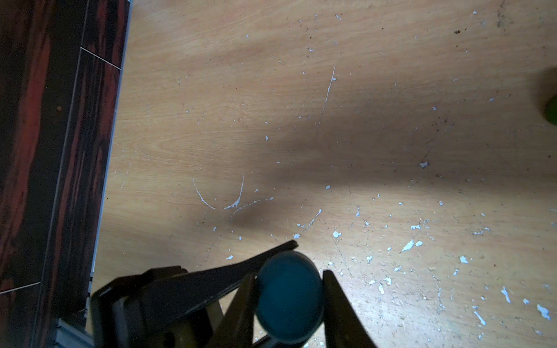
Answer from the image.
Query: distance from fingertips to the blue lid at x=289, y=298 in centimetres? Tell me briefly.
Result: Roughly 1.2 centimetres.
